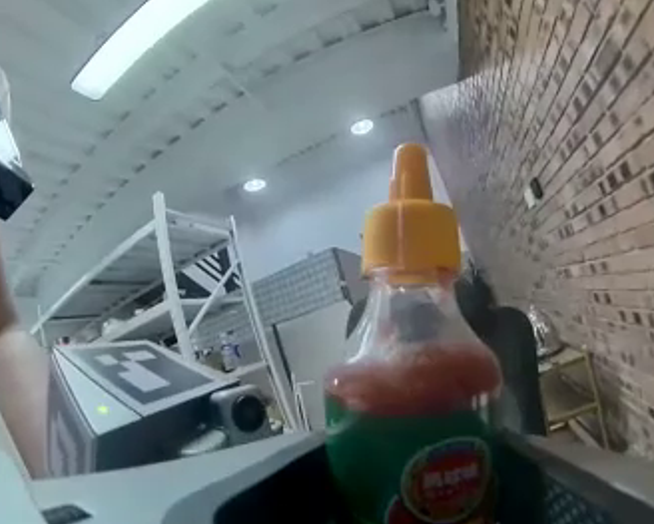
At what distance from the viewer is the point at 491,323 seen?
606 mm

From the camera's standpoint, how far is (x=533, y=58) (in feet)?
2.49

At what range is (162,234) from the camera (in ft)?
5.01

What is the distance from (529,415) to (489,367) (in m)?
0.67

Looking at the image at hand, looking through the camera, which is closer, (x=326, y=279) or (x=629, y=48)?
(x=629, y=48)

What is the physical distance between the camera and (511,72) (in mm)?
981

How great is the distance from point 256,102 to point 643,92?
242.8 centimetres

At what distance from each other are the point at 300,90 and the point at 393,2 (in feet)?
3.03

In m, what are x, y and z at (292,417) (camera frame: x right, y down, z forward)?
(-0.233, 0.890, 1.647)

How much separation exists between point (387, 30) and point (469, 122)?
883 millimetres

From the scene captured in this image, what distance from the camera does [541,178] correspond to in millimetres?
1054

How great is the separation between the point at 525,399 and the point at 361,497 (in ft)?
2.20

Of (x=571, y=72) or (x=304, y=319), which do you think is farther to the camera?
(x=304, y=319)

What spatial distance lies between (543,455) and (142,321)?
178.0cm

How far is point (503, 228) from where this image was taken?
197.8 centimetres

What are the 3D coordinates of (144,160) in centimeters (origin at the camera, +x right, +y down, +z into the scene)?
(-164.5, -89.4, 257.1)

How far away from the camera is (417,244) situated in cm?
8.7

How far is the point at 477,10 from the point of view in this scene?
3.434 feet

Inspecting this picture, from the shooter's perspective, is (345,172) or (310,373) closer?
(310,373)

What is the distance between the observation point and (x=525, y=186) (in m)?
1.28

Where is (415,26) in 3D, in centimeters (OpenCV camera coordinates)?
(50.7, -161.8, 170.5)

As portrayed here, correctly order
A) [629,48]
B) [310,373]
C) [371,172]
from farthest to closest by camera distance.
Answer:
1. [371,172]
2. [310,373]
3. [629,48]

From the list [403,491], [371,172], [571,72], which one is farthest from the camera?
[371,172]
